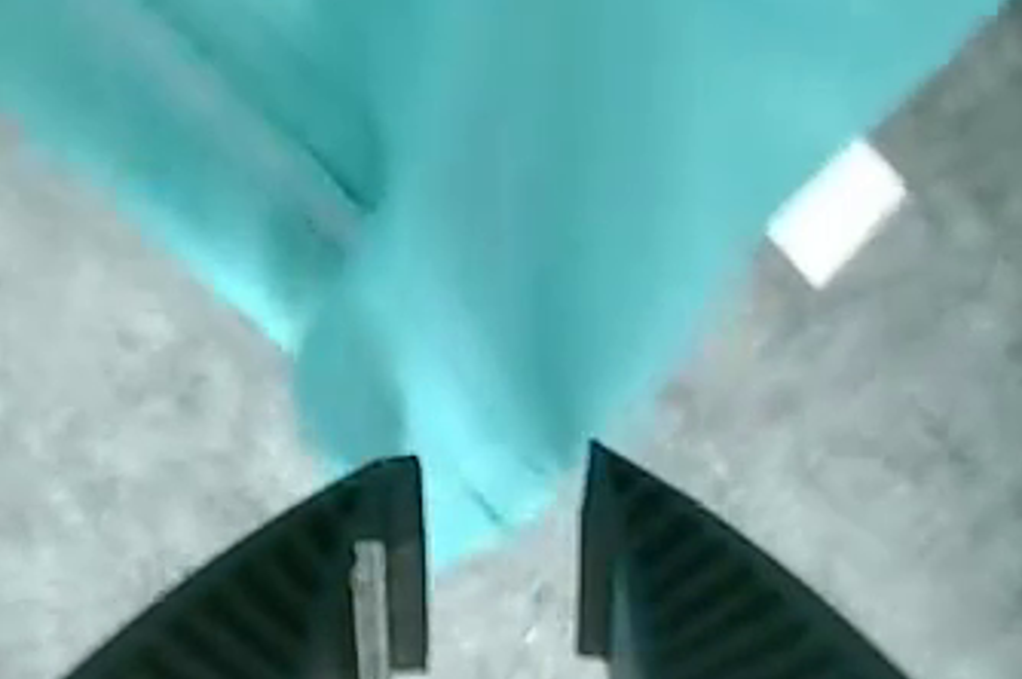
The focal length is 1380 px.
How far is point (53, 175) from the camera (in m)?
0.142
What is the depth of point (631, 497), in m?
0.122
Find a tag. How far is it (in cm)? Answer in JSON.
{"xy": [842, 209], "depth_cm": 15.9}
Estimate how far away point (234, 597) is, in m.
0.108
